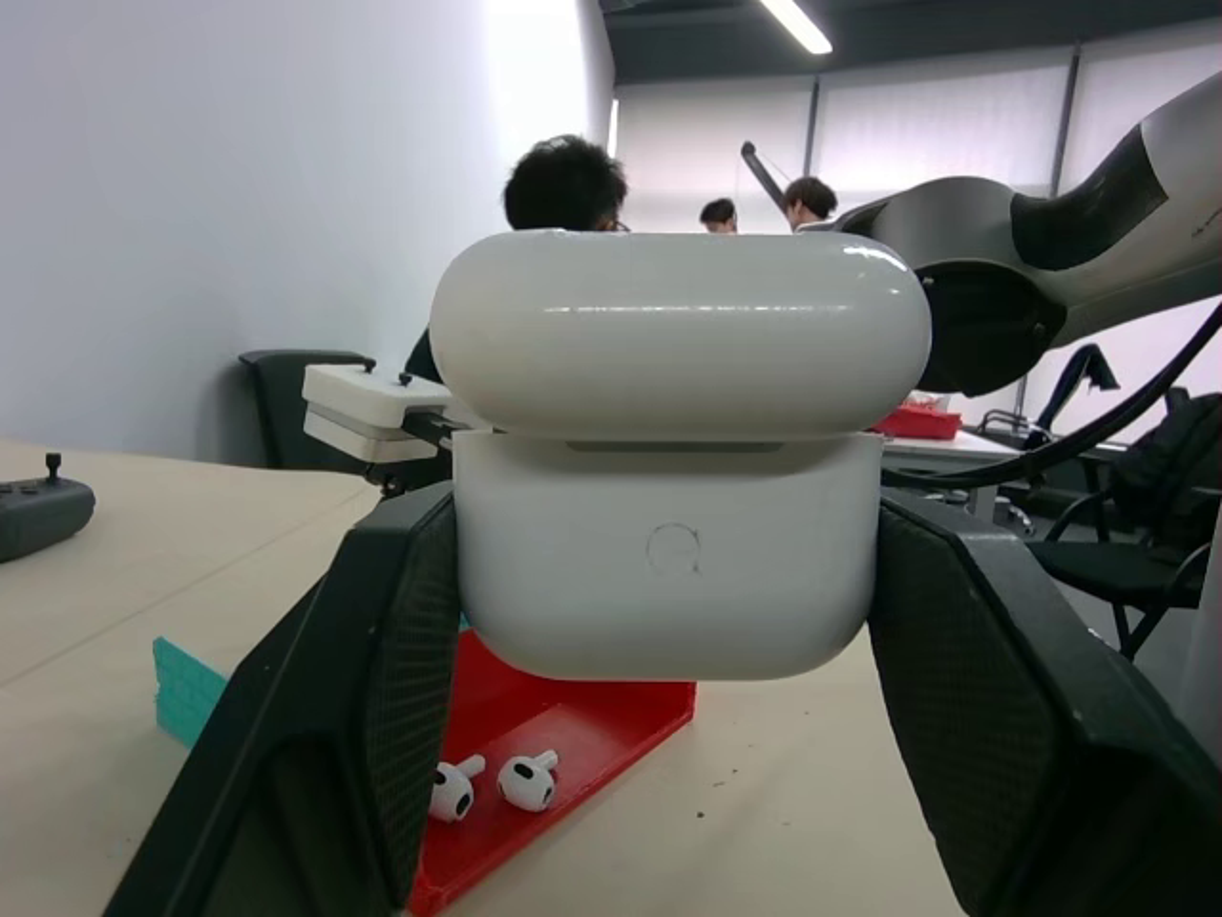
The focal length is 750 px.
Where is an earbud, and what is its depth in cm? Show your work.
Location: (451, 782)
Edge pixels: (441, 821), (462, 761)
Span in pixels = sqrt((462 - 441)**2 + (821 - 761)**2) = 64 px
True span ~ 2.1 cm
Distance from the camera = focal length * true span / span in pixels = 750 * 2.1 / 64 = 24.6 cm
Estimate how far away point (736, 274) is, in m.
0.077
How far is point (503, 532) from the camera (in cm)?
8.7
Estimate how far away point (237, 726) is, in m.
0.061
